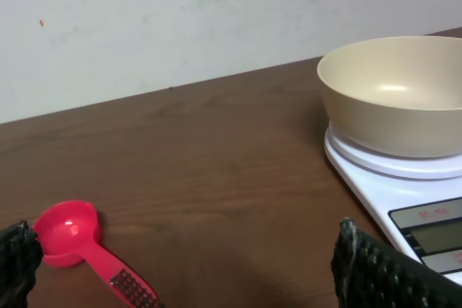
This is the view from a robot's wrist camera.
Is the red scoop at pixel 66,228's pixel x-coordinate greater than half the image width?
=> no
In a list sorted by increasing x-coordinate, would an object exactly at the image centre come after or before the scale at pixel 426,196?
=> before
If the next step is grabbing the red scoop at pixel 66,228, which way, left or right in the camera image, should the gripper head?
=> left
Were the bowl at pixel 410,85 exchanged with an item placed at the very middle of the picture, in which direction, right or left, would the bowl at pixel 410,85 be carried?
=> left
